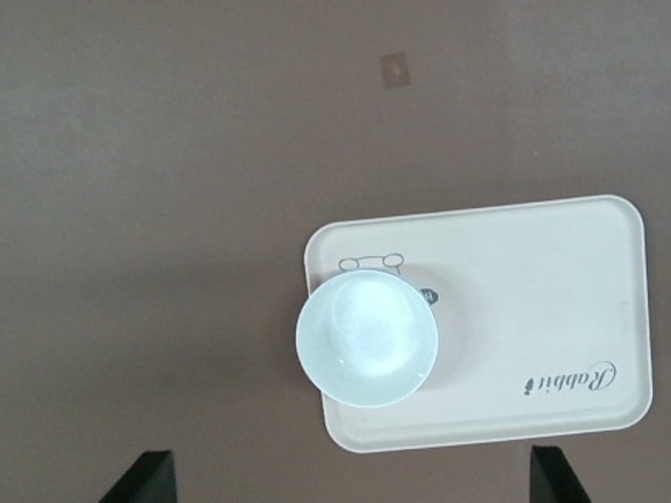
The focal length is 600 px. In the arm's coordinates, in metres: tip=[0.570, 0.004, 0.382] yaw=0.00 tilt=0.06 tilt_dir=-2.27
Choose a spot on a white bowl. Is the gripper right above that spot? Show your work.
White bowl: pixel (366, 327)
Going straight down, the gripper lands at: (399, 244)
Error right in the picture ~ -0.031 m
Error up in the picture ~ -0.072 m
Picture right, in the arm's axes = (cos(yaw), sin(yaw)) = (cos(0.00), sin(0.00)) = (1.000, 0.000)
Picture up, in the arm's axes = (-sin(yaw), cos(yaw)) = (0.000, 1.000)
Move = error right * picture right + error up * picture up = -0.031 * (1.000, 0.000) + (-0.072) * (0.000, 1.000) = (-0.031, -0.072) m
New position = tip + move = (0.570, 0.004) + (-0.031, -0.072) = (0.539, -0.068) m
Length of the move = sqrt((-0.031)**2 + (-0.072)**2) = 0.078 m
Lined up (within 0.02 m)? 0.078 >= 0.02, so no
